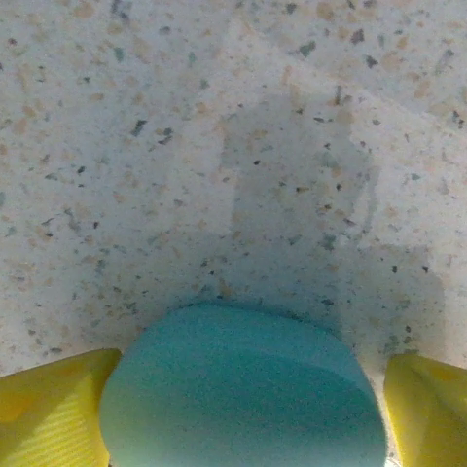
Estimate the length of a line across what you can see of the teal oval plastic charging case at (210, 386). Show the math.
Real span ≈ 5.2 cm
Edges: (106, 386), (369, 386)
Span in pixels = 369 - 106 = 263 px
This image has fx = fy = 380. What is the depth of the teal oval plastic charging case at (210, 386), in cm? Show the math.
Distance = focal length × real span / span in pixels = 380 × 5.2 / 263 = 7.5 cm
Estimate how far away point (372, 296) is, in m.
0.09
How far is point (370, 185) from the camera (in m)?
0.09
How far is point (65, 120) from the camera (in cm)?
8.9
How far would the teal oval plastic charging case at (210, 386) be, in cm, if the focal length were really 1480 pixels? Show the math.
Distance = focal length × real span / span in pixels = 1480 × 5.2 / 263 = 29.3 cm
